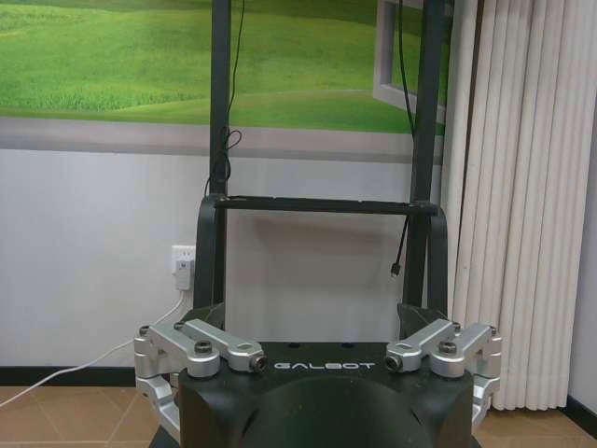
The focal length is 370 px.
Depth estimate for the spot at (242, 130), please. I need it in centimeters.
101.5
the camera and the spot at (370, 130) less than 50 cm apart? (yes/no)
No
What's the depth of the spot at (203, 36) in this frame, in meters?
0.978
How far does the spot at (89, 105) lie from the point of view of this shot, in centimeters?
98.2
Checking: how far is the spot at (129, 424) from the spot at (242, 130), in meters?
0.827
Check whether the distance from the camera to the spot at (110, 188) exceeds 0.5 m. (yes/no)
Yes
